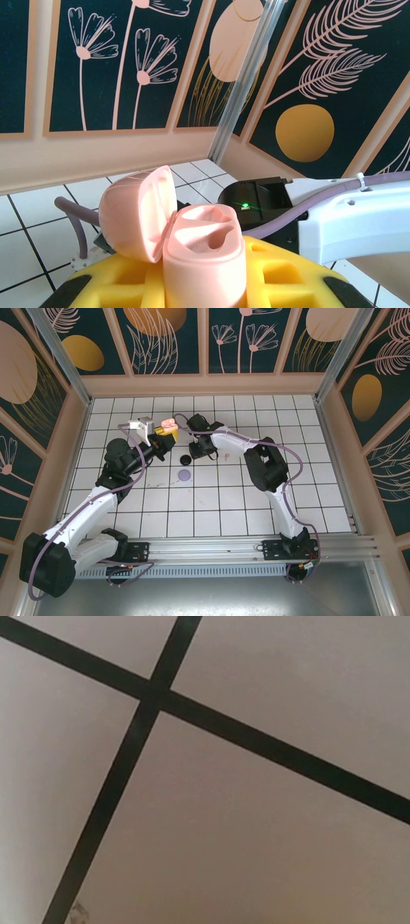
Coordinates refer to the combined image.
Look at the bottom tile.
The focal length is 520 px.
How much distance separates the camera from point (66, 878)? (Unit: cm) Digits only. 9.6
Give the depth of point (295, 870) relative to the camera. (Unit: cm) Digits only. 9.6
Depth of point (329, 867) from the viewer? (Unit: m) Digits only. 0.096
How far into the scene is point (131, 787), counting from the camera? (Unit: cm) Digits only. 9.4
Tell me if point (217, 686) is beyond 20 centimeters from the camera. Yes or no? no
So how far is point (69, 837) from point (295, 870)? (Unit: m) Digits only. 0.042
